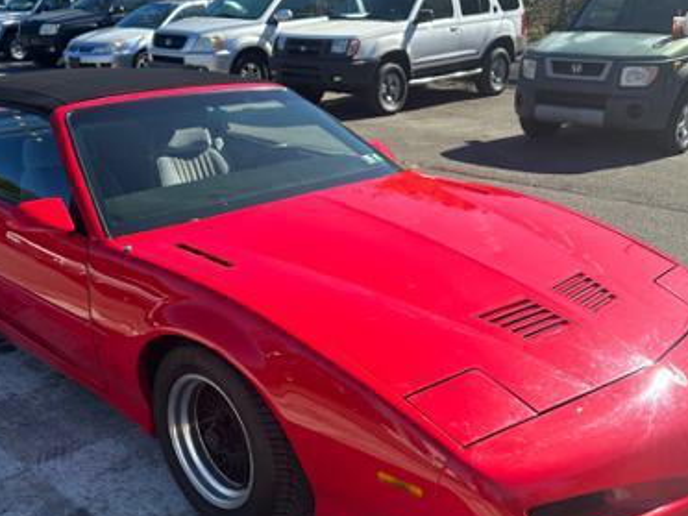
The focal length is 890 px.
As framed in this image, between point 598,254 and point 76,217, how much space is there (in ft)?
6.67

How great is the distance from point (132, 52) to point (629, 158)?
927cm

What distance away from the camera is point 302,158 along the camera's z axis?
4.11 metres

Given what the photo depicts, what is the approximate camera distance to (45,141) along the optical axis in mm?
3865

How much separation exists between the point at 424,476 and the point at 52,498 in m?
1.68

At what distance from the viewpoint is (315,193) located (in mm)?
3842

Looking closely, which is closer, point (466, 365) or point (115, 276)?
point (466, 365)

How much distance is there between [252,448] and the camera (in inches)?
111

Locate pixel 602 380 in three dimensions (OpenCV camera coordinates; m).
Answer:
(0.76, 0.36, 2.63)

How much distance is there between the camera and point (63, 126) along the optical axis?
3718 mm

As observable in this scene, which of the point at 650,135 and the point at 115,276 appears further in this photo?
the point at 650,135

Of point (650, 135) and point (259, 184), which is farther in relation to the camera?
point (650, 135)

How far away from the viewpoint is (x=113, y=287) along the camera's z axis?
3294 millimetres

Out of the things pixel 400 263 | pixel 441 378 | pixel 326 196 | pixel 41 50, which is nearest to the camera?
pixel 441 378

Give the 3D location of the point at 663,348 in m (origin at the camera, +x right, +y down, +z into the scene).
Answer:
(1.00, 0.29, 2.84)

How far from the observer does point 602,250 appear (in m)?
3.51

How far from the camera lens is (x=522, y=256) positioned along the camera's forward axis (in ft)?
10.9

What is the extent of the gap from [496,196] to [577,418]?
176 cm

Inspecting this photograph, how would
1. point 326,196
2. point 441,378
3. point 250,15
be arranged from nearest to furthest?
point 441,378 < point 326,196 < point 250,15

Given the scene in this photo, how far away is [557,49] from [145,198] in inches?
292

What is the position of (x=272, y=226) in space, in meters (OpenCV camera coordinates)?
(-0.27, -0.12, 3.44)

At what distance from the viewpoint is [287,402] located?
2.66 m

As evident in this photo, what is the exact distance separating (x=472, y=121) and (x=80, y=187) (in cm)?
946
